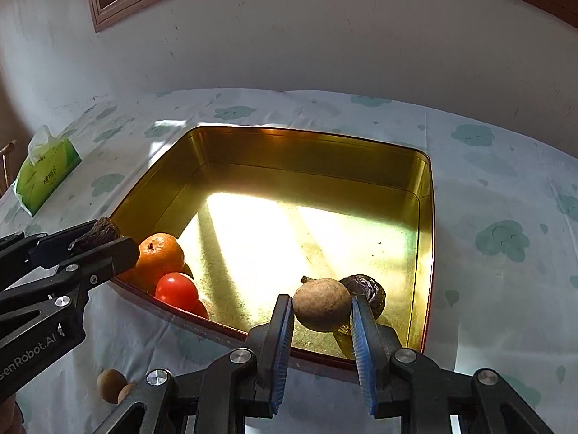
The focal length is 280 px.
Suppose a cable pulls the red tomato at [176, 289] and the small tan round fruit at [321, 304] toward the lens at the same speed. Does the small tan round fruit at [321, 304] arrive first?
Yes.
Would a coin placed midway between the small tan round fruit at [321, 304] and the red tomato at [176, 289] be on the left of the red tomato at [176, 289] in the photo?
No.
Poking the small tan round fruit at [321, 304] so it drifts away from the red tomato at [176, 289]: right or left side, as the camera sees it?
Left.
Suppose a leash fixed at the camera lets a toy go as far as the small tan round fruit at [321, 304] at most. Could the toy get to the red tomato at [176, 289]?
No.
